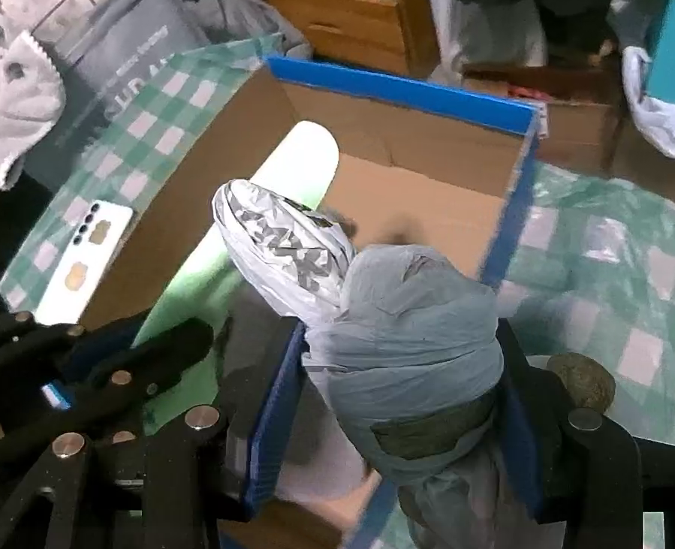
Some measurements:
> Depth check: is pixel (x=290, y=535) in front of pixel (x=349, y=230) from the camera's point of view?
Yes.
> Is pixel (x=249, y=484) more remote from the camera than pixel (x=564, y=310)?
No.
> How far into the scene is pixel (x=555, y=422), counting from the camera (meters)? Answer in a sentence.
The depth of pixel (x=555, y=422) is 0.077 m.
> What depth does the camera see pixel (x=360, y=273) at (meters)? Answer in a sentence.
The z-distance from the camera to pixel (x=360, y=273) is 0.109 m.
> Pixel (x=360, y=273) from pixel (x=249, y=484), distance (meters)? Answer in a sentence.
A straight line from pixel (x=360, y=273) to pixel (x=249, y=484) would be 0.055 m long.
